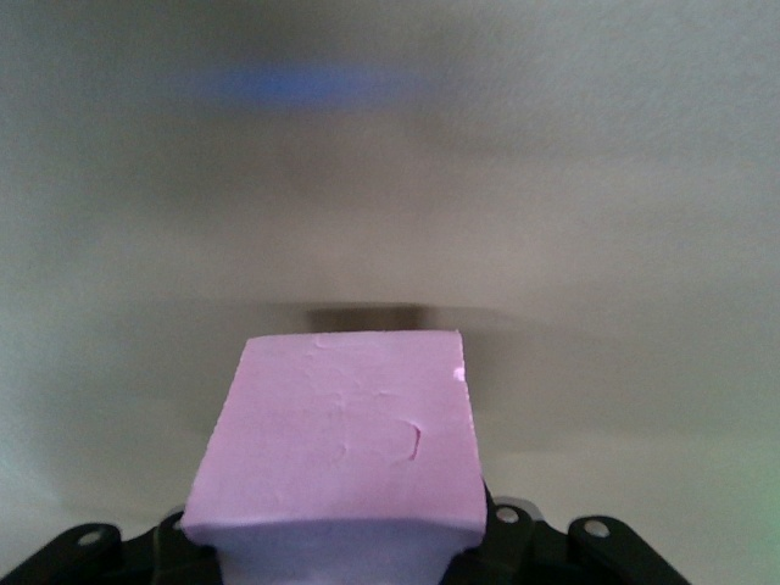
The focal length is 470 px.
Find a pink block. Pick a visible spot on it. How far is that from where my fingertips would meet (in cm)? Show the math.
Where the fingertips would meet: at (362, 466), depth ≈ 16.4 cm
Pink block: at (339, 475), depth ≈ 9.9 cm
Ahead = object depth - fingertip depth = 9.9 - 16.4 = -6.5 cm
Right of the fingertips ≈ -0.1 cm
Down from the fingertips ≈ -2.1 cm
Total distance = √(ahead² + right² + down²) = √((-6.5)² + (-0.1)² + (-2.1)²) = 6.8 cm
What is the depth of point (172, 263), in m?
0.149
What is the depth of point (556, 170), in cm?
12.4
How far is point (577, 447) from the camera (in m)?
0.188
